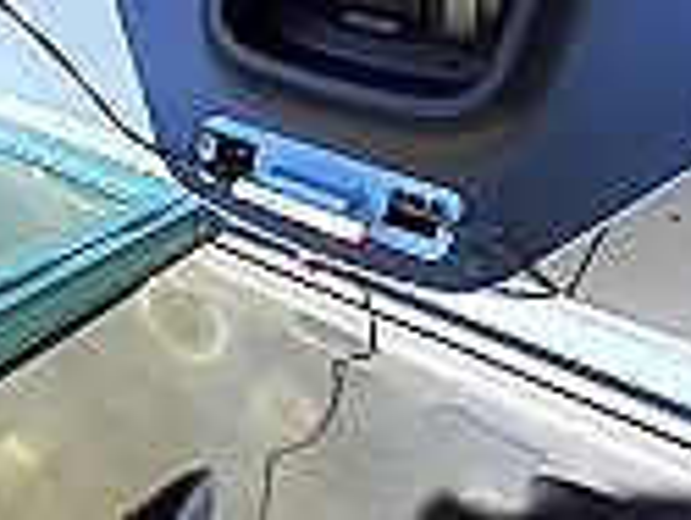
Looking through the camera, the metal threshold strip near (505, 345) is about 27in away.
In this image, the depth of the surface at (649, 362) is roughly 24in.
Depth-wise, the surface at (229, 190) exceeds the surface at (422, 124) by 3in.
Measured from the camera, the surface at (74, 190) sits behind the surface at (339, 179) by 22in.
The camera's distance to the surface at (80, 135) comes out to 39in.
